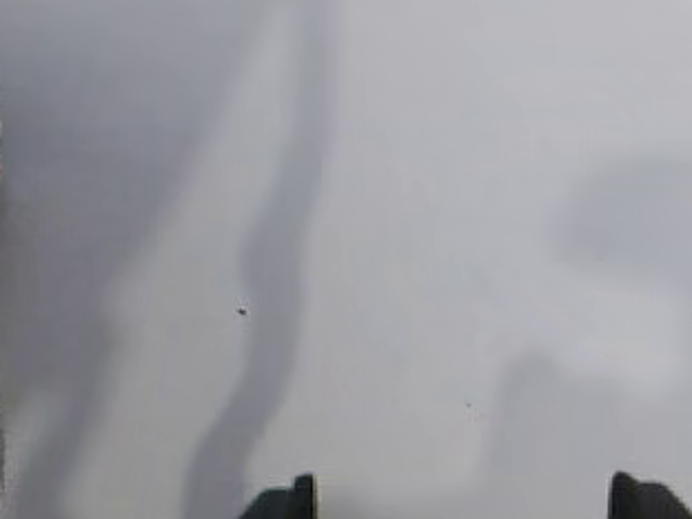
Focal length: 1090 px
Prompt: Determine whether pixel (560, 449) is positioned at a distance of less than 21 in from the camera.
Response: yes

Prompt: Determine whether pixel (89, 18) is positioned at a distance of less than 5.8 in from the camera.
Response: no

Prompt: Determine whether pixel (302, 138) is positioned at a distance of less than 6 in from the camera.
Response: no

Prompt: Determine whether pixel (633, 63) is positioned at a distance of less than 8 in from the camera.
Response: no

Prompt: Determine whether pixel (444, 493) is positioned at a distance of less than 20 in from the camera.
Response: yes

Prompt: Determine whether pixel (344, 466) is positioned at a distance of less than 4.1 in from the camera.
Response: no

